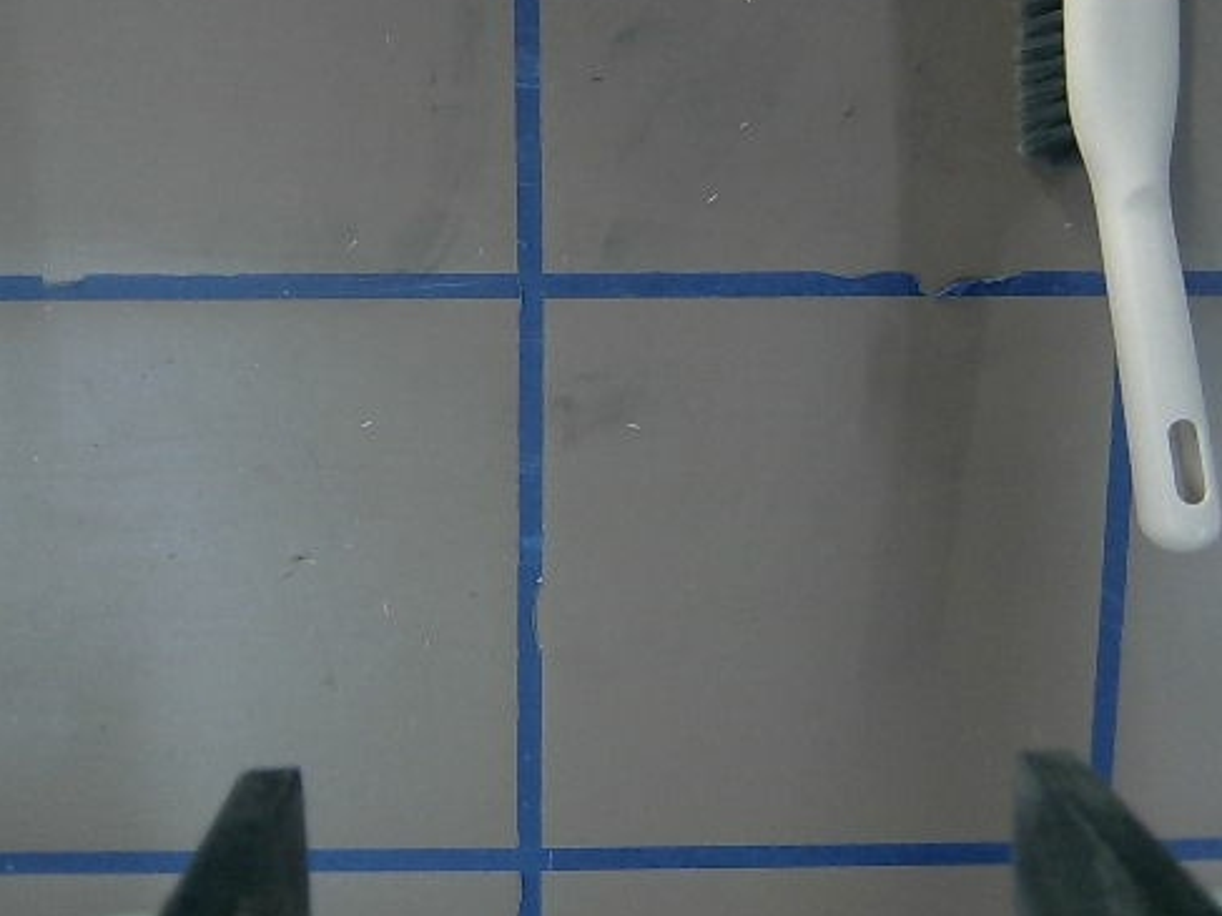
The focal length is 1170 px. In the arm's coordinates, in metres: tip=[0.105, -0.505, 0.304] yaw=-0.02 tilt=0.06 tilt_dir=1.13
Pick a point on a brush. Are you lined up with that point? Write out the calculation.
Brush: pixel (1097, 69)
Where the gripper would land: (584, 474)
Offset right in the image ~ 0.172 m
Offset up in the image ~ 0.142 m
Image right, in the arm's axes = (cos(yaw), sin(yaw)) = (cos(-0.02), sin(-0.02)) = (1.000, -0.020)
Image up, in the arm's axes = (-sin(yaw), cos(yaw)) = (0.020, 1.000)
Move = offset right * image right + offset up * image up = 0.172 * (1.000, -0.020) + 0.142 * (0.020, 1.000) = (0.175, 0.139) m
Target = tip + move = (0.105, -0.505) + (0.175, 0.139) = (0.280, -0.366) m
Distance to move = sqrt(0.175**2 + 0.139**2) = 0.223 m
Lined up (within 0.02 m)? 0.223 >= 0.02, so no
